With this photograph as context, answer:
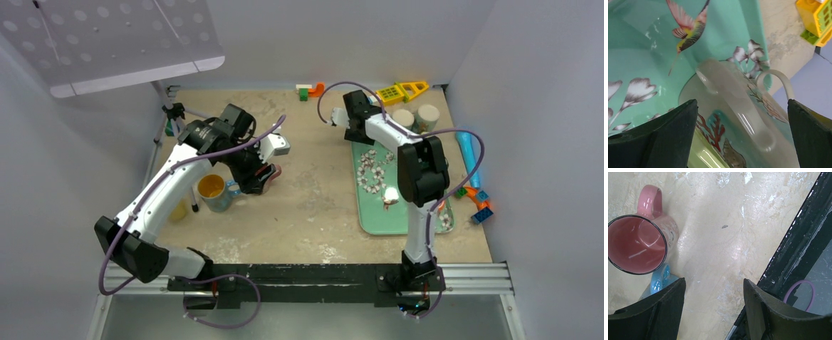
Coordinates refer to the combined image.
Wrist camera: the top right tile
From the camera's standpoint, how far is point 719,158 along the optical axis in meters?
0.24

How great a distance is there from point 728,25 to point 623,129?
149 mm

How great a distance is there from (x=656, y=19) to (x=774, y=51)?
0.21 m

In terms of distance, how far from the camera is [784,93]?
19.30 inches

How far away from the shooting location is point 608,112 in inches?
6.72

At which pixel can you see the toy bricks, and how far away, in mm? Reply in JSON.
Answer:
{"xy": [824, 16], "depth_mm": 239}

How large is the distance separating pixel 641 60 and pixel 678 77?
45mm

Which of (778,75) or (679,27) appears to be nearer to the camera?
(679,27)

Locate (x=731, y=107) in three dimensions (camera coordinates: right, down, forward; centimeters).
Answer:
(0.9, 1.8, 14.3)

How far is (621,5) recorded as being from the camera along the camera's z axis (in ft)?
0.39

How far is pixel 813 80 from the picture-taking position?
479 mm

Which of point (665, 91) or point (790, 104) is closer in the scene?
point (790, 104)

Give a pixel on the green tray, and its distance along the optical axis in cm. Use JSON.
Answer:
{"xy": [747, 12], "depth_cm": 17.8}

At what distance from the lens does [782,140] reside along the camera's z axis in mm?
161

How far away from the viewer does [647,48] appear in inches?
5.86

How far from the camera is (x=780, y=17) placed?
23.7 centimetres

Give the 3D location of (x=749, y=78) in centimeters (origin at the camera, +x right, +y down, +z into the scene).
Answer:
(4.9, -1.0, 29.5)

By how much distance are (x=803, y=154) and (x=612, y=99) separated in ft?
0.51

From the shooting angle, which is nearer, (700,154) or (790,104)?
(790,104)
